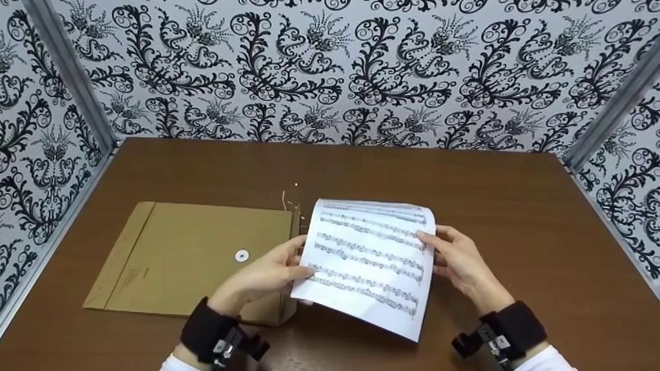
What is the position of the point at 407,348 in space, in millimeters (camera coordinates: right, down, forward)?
(120, 256, 531)

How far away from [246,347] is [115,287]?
11.39 inches

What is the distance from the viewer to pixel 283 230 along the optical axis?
26.09 inches

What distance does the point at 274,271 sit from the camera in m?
0.434

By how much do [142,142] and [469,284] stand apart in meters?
0.801

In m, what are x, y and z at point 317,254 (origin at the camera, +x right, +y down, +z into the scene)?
(-0.020, 0.106, 0.509)

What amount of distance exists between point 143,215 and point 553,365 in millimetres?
706

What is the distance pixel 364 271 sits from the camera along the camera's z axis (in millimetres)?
513

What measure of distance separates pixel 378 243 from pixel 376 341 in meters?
0.156

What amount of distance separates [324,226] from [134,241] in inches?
14.76

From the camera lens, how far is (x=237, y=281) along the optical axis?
41.7cm

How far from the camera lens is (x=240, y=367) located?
47.9cm

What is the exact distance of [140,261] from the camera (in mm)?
582

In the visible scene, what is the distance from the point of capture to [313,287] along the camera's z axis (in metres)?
0.476

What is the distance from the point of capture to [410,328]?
1.642 ft

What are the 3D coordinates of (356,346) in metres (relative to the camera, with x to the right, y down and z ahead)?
(0.041, 0.255, 0.531)

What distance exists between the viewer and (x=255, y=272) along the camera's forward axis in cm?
42.5

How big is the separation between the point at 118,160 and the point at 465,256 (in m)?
0.777
